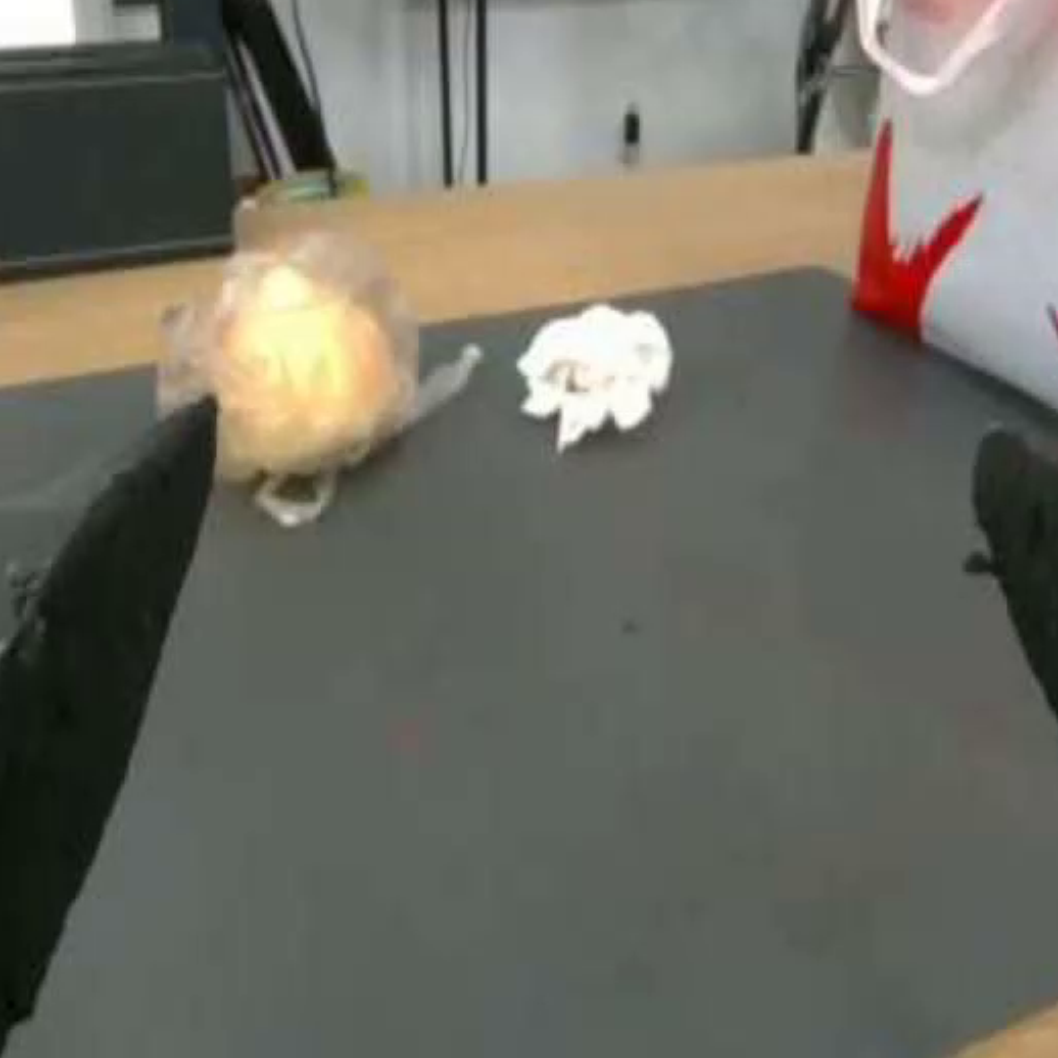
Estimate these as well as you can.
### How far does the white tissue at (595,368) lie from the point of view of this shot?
The white tissue at (595,368) sits about 41.0cm away.

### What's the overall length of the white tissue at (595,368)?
Probably 6.4cm.

